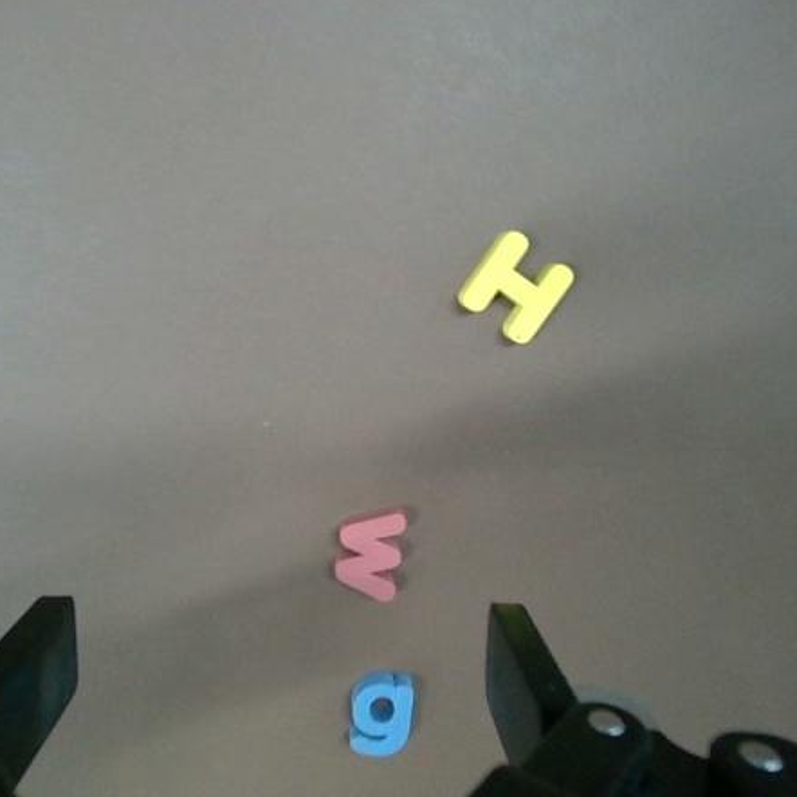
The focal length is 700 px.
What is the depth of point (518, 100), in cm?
24.2
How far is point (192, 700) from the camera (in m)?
0.282
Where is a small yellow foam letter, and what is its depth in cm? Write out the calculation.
Position in the image: (494, 278)
Edge pixels: (481, 262), (550, 311)
Size in pixels = √((550 − 481)² + (311 − 262)²) = 85 px
Actual size ≈ 3.1 cm
Distance from the camera = focal length × actual size ÷ size in pixels = 700 × 3.1 ÷ 85 = 25.5 cm
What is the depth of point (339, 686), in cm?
28.2
